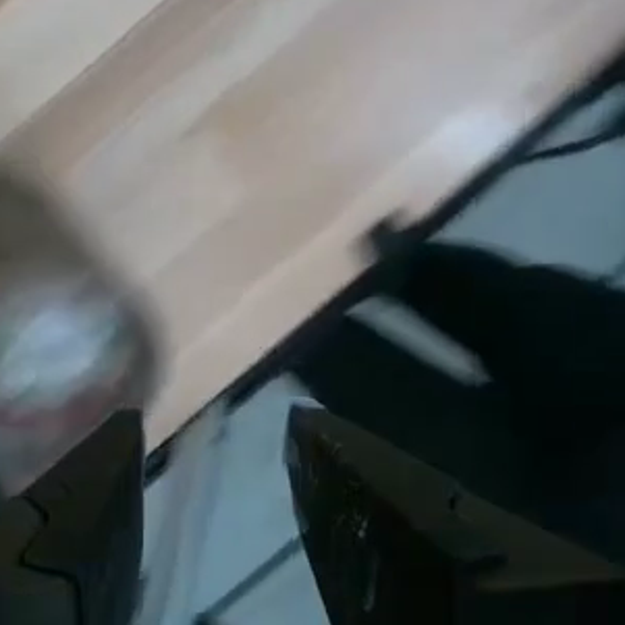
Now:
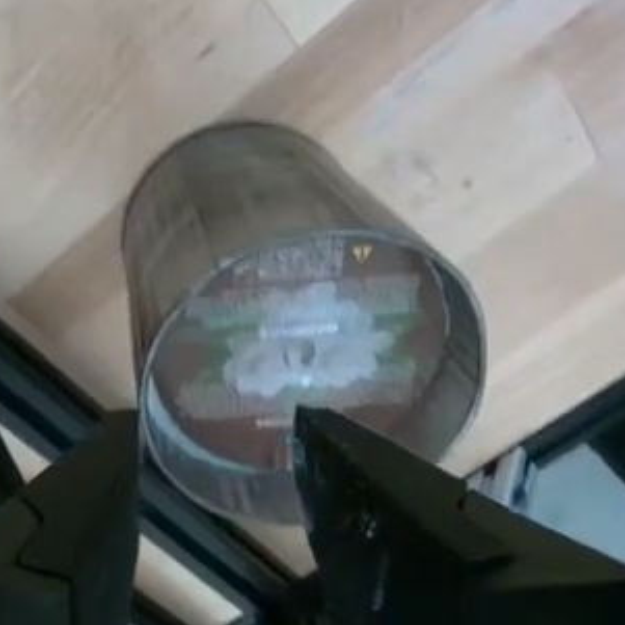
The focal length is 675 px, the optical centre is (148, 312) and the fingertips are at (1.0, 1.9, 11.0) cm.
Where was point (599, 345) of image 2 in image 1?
[256, 324]
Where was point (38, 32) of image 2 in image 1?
out of view
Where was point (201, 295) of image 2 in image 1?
out of view
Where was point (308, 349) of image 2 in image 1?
[51, 349]
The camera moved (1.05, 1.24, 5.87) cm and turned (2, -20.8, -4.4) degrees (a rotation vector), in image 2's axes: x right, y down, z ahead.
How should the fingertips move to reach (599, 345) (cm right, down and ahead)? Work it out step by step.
Same point in image 1: (256, 324)
Lens distortion: too large to triangulate
Depth by eye ~ 25.9 cm
Right of the camera ~ 17.5 cm
Down from the camera ~ 1.3 cm
Offset = (right, down, depth) - fingertips = (17.5, 1.3, 25.9) - (1.0, 1.9, 11.0) = (16.5, -0.6, 14.9) cm
If I closed now, would that point be between the fingertips? no
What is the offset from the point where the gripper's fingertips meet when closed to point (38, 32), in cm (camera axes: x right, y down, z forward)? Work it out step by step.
Same point in image 1: out of view, so can't triangulate
Depth by eye ~ 19.3 cm
Right of the camera = (x - centre x) * depth / focal length = (38 - 148) * 19.3 / 675 = -3.1 cm
Down from the camera = (y - centre y) * depth / focal length = (32 - 312) * 19.3 / 675 = -8.0 cm
Offset = (right, down, depth) - fingertips = (-3.1, -8.0, 19.3) - (1.0, 1.9, 11.0) = (-4.1, -9.9, 8.3) cm
If I closed now, would that point be between the fingertips? no
